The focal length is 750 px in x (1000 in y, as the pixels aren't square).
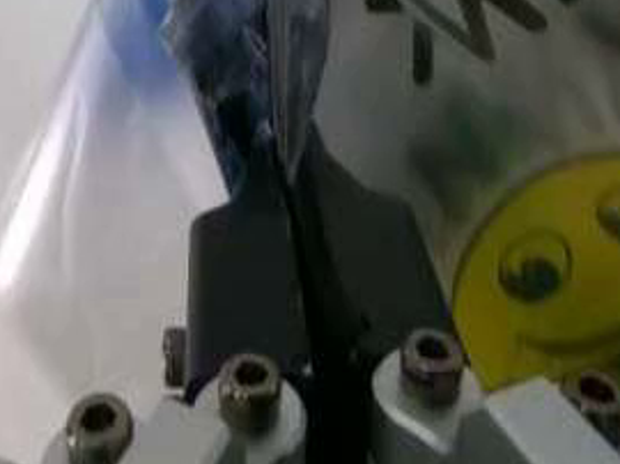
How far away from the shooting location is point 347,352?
99 mm

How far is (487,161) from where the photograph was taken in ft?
0.755

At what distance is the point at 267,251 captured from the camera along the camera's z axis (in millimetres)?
113

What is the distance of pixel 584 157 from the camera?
0.218 metres

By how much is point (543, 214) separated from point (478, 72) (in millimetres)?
40

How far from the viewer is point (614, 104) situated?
21.0 cm

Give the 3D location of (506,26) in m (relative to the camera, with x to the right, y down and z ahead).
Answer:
(0.051, -0.041, 0.203)

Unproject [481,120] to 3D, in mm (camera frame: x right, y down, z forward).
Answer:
(48, -25, 223)

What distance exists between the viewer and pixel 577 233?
0.754ft

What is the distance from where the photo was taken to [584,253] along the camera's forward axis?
0.233 meters

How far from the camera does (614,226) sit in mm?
228

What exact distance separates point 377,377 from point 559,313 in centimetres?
16.7

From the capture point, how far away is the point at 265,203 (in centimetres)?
12.2

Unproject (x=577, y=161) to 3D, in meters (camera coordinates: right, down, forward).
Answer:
(0.073, -0.015, 0.219)

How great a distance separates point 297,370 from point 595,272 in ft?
0.540
